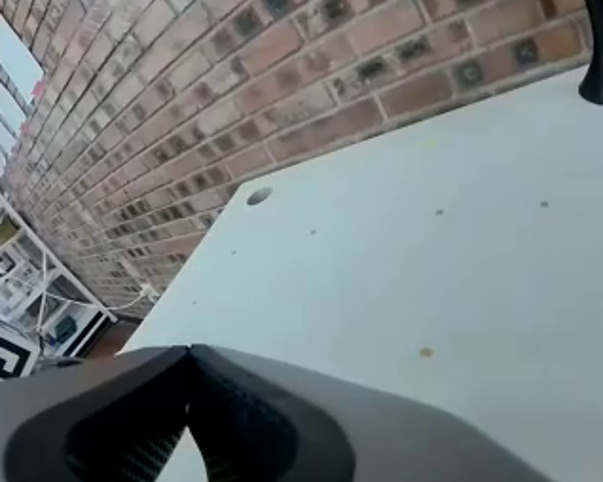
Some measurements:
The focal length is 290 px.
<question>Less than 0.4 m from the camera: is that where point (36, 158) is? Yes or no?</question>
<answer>no</answer>
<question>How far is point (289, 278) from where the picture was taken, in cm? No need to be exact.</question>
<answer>35 cm, roughly.</answer>
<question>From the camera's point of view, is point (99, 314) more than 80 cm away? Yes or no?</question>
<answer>yes</answer>
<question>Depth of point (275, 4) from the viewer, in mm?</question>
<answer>It's roughly 396 mm from the lens.</answer>
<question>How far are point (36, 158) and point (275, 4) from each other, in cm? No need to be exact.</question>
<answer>They're about 119 cm apart.</answer>
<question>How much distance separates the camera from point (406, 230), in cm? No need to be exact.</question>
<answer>I'd say 33 cm.</answer>
